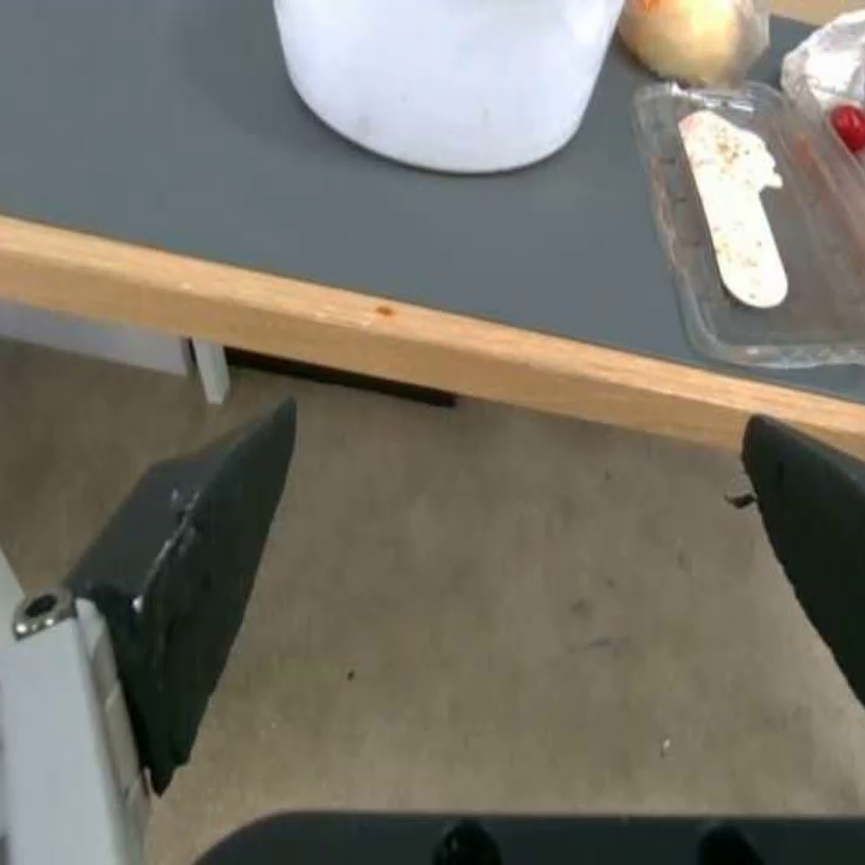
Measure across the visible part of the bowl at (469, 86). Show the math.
True size ≈ 17.3 cm
Edge pixels: (293, 86), (594, 86)
Size in pixels = 594 - 293 = 301 px
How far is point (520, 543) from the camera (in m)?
1.000
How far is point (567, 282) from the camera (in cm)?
29.5
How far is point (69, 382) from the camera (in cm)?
114.3
